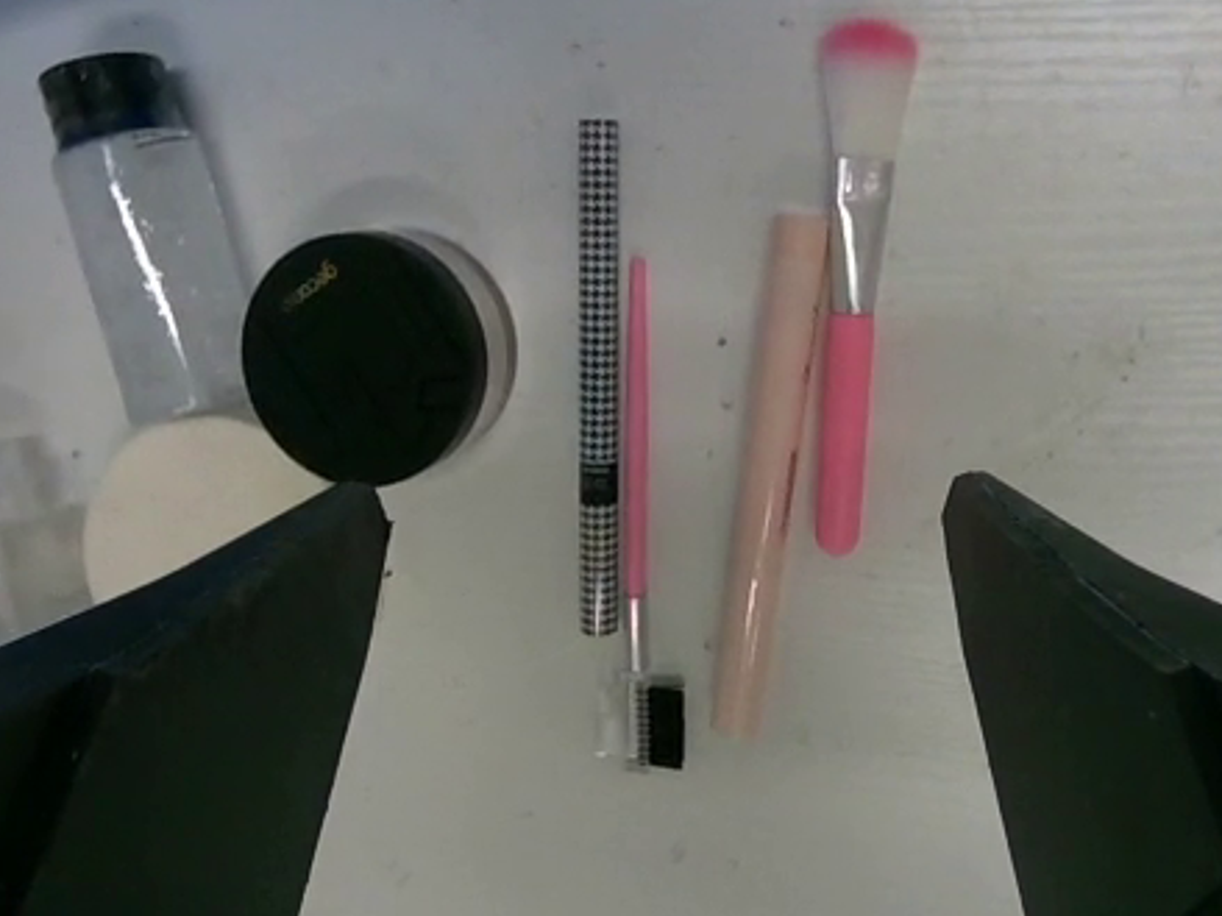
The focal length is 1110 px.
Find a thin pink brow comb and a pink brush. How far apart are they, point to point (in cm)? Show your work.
Thin pink brow comb: pixel (633, 405), depth ≈ 27.3 cm
Pink brush: pixel (850, 321), depth ≈ 25.4 cm
Difference in the image plane ≈ 5.5 cm
Depth difference = 27.3 − 25.4 = 1.9 cm
Straight-line distance = √(difference in the image plane² + depth difference²) = √(5.5² + 1.9²) = 5.8 cm
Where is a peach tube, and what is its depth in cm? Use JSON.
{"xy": [769, 471], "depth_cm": 26.3}
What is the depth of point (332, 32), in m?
0.28
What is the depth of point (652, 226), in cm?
26.8
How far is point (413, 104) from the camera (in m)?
0.28
